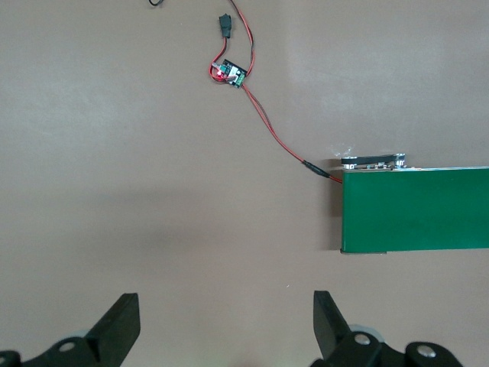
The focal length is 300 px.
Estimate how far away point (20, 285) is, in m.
0.657
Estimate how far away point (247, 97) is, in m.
0.569
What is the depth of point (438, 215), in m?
0.523
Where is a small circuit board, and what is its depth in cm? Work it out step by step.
Location: (234, 74)
Endpoints: (219, 66), (243, 80)
Size in pixels = √((243 − 219)² + (80 − 66)²) = 28 px
Real size ≈ 5.1 cm
Distance from the camera = focal length × real size ÷ size in pixels = 300 × 5.1 ÷ 28 = 54.6 cm
